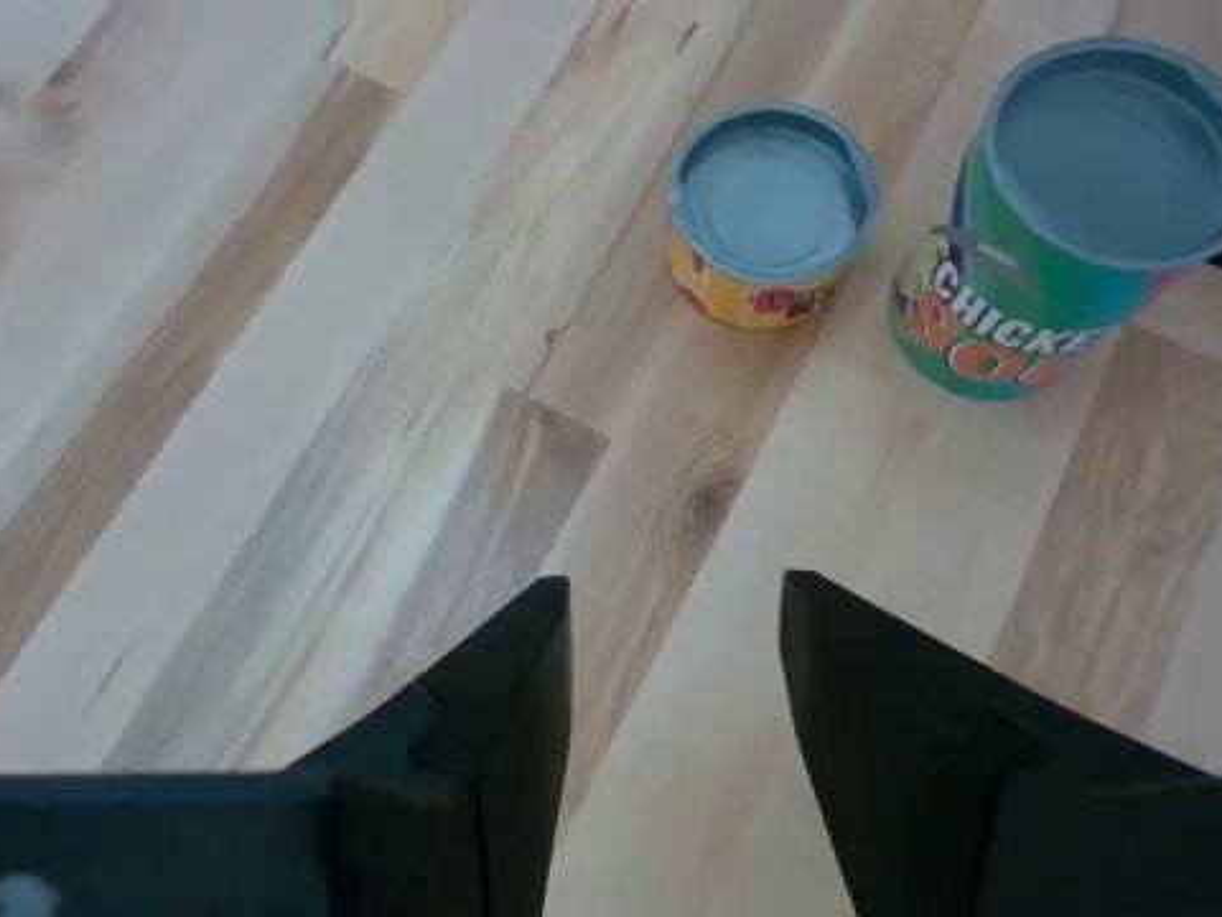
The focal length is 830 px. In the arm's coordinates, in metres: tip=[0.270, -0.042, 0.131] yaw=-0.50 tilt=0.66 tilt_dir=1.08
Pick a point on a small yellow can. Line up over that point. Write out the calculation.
Small yellow can: pixel (775, 215)
Going straight down, the gripper lands at: (639, 678)
Offset right in the image ≈ 0.043 m
Offset up in the image ≈ 0.138 m
Image right, in the arm's axes = (cos(yaw), sin(yaw)) = (cos(-0.50), sin(-0.50)) = (0.878, -0.479)
Image up, in the arm's axes = (-sin(yaw), cos(yaw)) = (0.479, 0.878)
Move = offset right * image right + offset up * image up = 0.043 * (0.878, -0.479) + 0.138 * (0.479, 0.878) = (0.104, 0.101) m
Goal = tip + move = (0.270, -0.042) + (0.104, 0.101) = (0.374, 0.059) m
Distance to move = sqrt(0.104^2 + 0.101^2) = 0.145 m
Lined up before moving (within 0.02 m)? 0.145 >= 0.02, so no
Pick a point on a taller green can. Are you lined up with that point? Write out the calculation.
Taller green can: pixel (1075, 217)
Going straight down, the gripper lands at: (639, 678)
Offset right in the image ≈ 0.103 m
Offset up in the image ≈ 0.101 m
Image right, in the arm's axes = (cos(yaw), sin(yaw)) = (cos(-0.50), sin(-0.50)) = (0.878, -0.479)
Image up, in the arm's axes = (-sin(yaw), cos(yaw)) = (0.479, 0.878)
Move = offset right * image right + offset up * image up = 0.103 * (0.878, -0.479) + 0.101 * (0.479, 0.878) = (0.139, 0.039) m
Goal = tip + move = (0.270, -0.042) + (0.139, 0.039) = (0.409, -0.003) m
Distance to move = sqrt(0.139^2 + 0.039^2) = 0.144 m
Lined up (within 0.02 m)? 0.144 >= 0.02, so no
